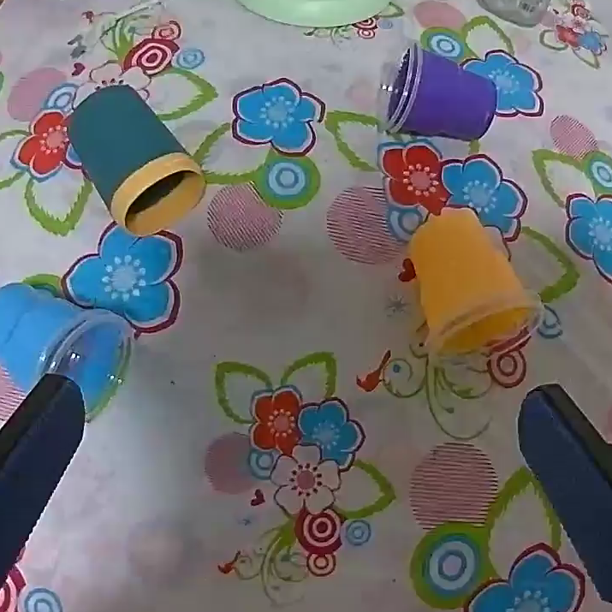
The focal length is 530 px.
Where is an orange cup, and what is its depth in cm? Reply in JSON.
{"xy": [475, 302], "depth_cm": 28.2}
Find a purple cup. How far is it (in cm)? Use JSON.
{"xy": [432, 97], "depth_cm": 37.4}
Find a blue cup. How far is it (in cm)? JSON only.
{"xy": [33, 333], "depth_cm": 26.0}
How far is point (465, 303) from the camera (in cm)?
28.4
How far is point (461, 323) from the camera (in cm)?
28.4
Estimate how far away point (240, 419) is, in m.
0.307
